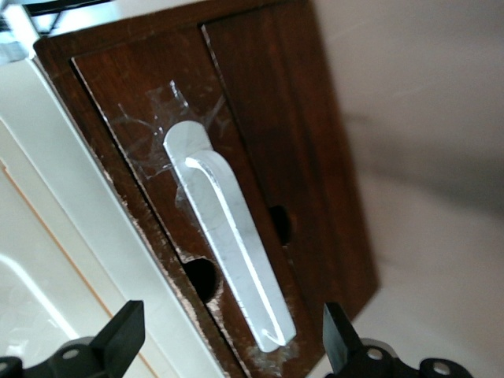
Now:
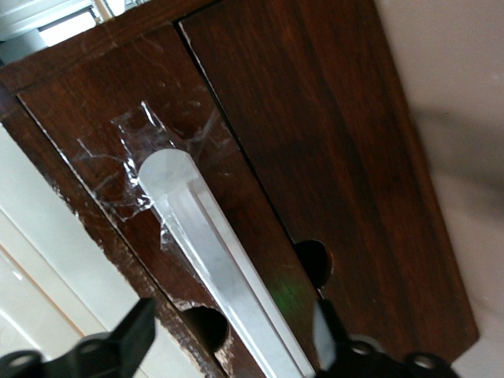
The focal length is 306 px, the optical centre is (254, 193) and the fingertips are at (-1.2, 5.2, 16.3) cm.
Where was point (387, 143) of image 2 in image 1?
[328, 136]
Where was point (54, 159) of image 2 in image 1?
[95, 119]
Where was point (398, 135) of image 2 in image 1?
[334, 130]
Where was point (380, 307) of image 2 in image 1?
[323, 262]
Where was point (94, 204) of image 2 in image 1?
[124, 162]
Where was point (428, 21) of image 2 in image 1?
[356, 54]
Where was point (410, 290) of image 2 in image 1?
[341, 250]
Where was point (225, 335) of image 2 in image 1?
[215, 286]
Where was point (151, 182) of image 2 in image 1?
[175, 146]
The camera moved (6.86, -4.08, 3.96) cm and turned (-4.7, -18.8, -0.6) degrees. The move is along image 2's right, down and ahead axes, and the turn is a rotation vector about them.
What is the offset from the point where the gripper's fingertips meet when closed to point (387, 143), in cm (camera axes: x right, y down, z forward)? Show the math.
Match in image 1: (328, 136)
Lens distortion: small
Corrected for the turn = (328, 136) rotated by (4.7, 18.8, 0.6) degrees = (452, 100)
Disparity in x = 452 - 387 = 65 px
Pixels from centre = 452 - 254 = 198 px
Depth = (focal length × move right - pixels from centre × move ahead) / disparity = (306 × 6.86 - 198 × 3.96) / 65 = (2099.16 - 784.08) / 65 = 1315.08 / 65 = 20.2 cm
Right of the camera = (x - centre x) × depth / focal length = (387 - 254) × 20.2 / 306 = 8.8 cm
Down from the camera = (y - centre y) × depth / focal length = (143 - 193) × 20.2 / 306 = -3.3 cm
From the fingertips = (right, down, depth) - fingertips = (8.8, -3.3, 20.2) - (-1.2, 5.2, 16.3) = (10.0, -8.5, 3.9) cm
Between the fingers? no
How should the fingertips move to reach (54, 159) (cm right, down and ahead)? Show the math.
Match in image 1: (95, 119)
Lens distortion: small
Corrected for the turn = (95, 119) rotated by (4.7, 18.8, 0.6) degrees = (206, 100)
Disparity in x = 206 - 54 = 152 px
Pixels from centre = 206 - 254 = -48 px
Depth = (focal length × move right - pixels from centre × move ahead) / disparity = (306 × 6.86 - (-48) × 3.96) / 152 = (2099.16 - (-190.08)) / 152 = 2289.24 / 152 = 15.1 cm
Right of the camera = (x - centre x) × depth / focal length = (54 - 254) × 15.1 / 306 = -9.9 cm
Down from the camera = (y - centre y) × depth / focal length = (159 - 193) × 15.1 / 306 = -1.7 cm
From the fingertips = (right, down, depth) - fingertips = (-9.9, -1.7, 15.1) - (-1.2, 5.2, 16.3) = (-8.7, -6.9, -1.2) cm
Between the fingers? no
